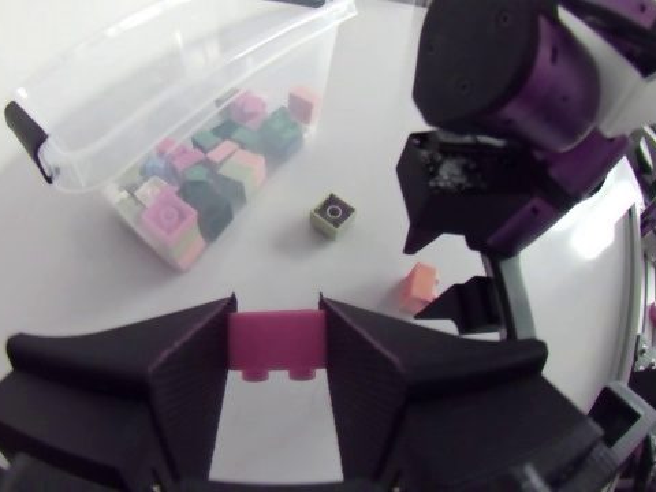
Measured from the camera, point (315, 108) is 31.0 centimetres away.
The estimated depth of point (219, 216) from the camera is 25.9 centimetres.
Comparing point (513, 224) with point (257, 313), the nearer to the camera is point (257, 313).
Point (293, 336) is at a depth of 9.5 centimetres.
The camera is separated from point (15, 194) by 27.8 centimetres.
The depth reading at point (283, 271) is 27.2 centimetres.
